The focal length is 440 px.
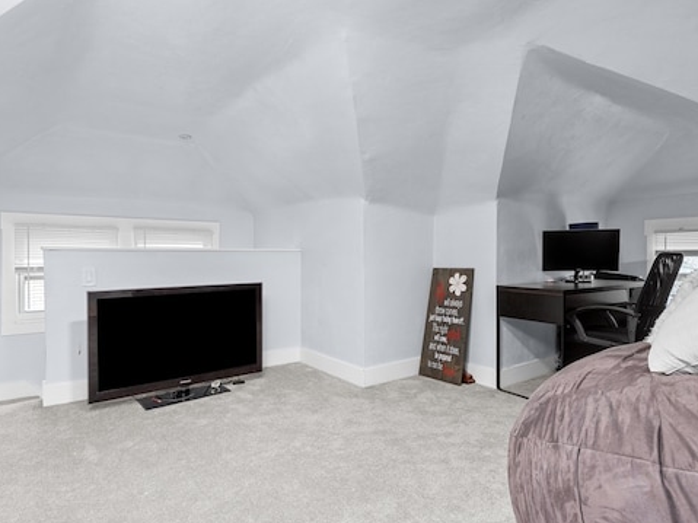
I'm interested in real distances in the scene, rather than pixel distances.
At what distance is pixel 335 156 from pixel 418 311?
1587mm

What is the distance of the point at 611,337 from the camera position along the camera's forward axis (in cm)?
296

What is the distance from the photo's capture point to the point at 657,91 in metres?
2.67

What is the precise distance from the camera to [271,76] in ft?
10.2

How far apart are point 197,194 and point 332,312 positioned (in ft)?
7.01

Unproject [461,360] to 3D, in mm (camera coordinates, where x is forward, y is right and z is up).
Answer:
(3663, 948, -836)

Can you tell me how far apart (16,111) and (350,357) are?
121 inches

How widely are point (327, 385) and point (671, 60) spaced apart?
10.2 ft

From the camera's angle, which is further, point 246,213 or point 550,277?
point 246,213

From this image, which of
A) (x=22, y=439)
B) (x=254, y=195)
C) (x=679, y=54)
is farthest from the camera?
(x=254, y=195)

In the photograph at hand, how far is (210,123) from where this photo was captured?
3949 mm

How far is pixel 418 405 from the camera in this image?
124 inches

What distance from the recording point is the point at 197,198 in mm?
4991

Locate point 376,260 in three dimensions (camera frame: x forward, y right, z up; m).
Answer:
(3.78, 0.24, 0.01)

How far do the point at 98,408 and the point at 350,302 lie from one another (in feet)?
6.64

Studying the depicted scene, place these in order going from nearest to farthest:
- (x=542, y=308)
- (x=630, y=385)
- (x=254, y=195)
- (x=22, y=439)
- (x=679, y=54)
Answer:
(x=630, y=385) < (x=679, y=54) < (x=22, y=439) < (x=542, y=308) < (x=254, y=195)

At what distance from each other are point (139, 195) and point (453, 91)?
11.1ft

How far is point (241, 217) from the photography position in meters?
5.30

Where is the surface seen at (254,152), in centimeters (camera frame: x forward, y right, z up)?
(410, -86, 100)

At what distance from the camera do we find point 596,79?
2.88 m

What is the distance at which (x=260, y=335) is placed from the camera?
374cm

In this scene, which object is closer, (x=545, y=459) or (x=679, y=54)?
(x=545, y=459)

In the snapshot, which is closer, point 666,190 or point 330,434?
point 330,434
